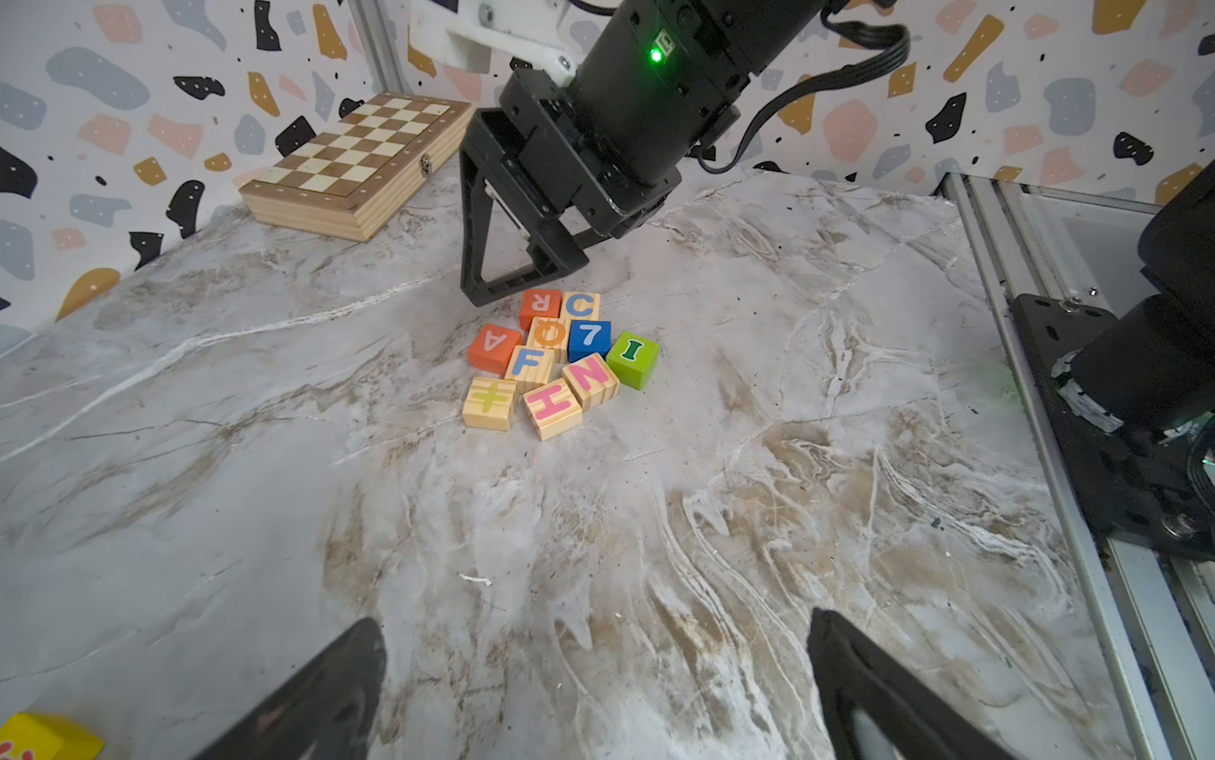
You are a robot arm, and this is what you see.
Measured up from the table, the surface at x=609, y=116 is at 16 centimetres.
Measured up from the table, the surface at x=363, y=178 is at 3 centimetres.
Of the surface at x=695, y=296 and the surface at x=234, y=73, the surface at x=695, y=296 is lower.
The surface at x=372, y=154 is 3 centimetres above the table.
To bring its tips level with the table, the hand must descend 13 centimetres.
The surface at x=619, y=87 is 17 centimetres above the table.
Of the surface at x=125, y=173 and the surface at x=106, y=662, the surface at x=125, y=173 is higher.
